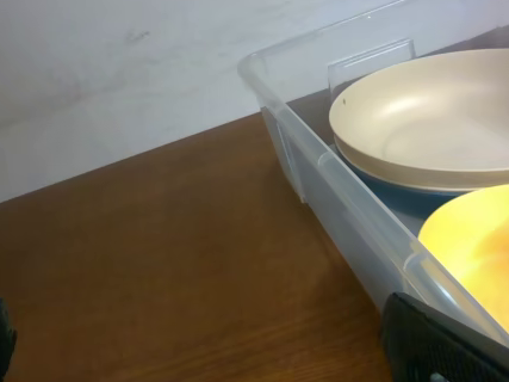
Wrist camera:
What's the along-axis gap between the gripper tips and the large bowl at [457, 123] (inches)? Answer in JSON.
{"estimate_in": 11.2}
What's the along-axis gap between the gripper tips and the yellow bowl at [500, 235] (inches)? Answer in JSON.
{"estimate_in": 5.0}
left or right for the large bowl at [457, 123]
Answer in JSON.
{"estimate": "right"}
